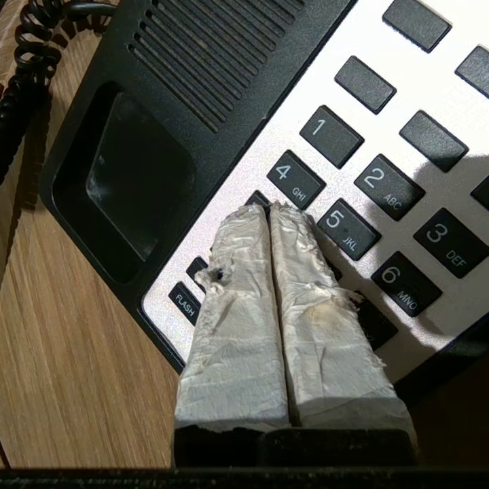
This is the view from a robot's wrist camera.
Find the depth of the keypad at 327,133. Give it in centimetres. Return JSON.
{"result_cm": 12}

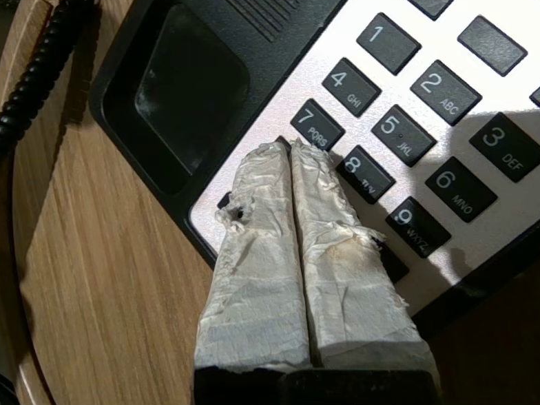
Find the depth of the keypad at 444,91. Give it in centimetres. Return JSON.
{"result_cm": 11}

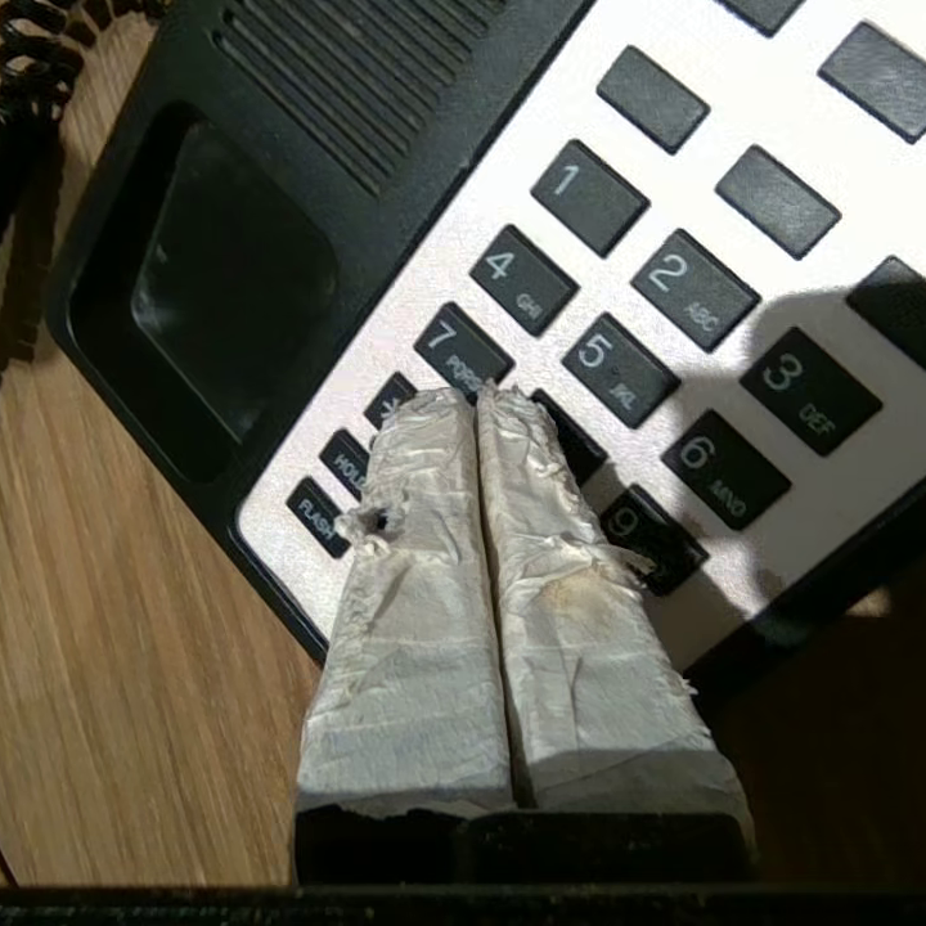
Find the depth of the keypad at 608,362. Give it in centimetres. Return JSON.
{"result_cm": 12}

